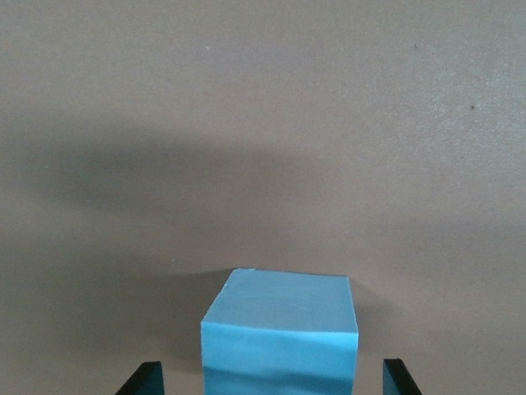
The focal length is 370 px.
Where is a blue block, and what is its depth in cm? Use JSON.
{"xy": [280, 332], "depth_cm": 13.2}
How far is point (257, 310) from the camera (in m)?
0.148
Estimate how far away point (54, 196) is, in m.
0.190
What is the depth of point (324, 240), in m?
0.189
